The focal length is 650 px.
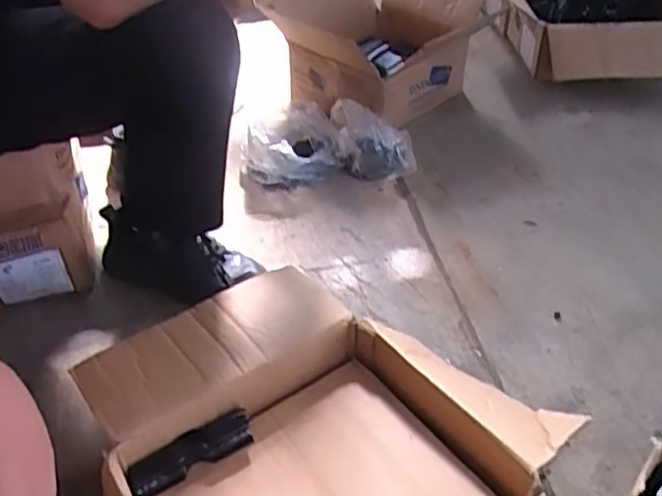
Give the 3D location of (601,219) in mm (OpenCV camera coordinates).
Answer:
(481, -50, 1148)

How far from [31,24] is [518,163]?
2.878 feet

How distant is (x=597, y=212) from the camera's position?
3.792ft

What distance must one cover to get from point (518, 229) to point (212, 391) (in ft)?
2.14

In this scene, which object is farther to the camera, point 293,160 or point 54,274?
point 293,160

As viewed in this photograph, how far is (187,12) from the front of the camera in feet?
2.14

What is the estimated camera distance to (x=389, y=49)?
5.029ft

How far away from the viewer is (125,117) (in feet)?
2.81

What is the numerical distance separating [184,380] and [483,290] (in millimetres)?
502

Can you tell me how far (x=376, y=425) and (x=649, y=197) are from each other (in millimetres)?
734

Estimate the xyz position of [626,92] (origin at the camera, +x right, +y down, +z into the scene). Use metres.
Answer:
(0.686, -0.362, 1.492)

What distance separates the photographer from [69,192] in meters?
0.99

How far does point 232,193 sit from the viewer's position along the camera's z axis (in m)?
1.11

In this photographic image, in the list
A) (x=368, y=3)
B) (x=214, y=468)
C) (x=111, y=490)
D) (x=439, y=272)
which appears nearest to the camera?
(x=111, y=490)

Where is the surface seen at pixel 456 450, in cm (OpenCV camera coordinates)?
(13.6, 22.0, 70.9)

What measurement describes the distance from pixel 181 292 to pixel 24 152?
0.29 m

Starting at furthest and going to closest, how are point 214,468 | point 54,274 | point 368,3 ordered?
point 368,3 > point 54,274 > point 214,468

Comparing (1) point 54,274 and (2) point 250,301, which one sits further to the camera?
(1) point 54,274

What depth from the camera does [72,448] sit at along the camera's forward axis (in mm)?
781

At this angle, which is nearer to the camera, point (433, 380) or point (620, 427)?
point (433, 380)

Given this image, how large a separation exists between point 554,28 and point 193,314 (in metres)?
1.15

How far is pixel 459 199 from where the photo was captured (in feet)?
3.88

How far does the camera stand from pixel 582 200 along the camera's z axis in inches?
46.16
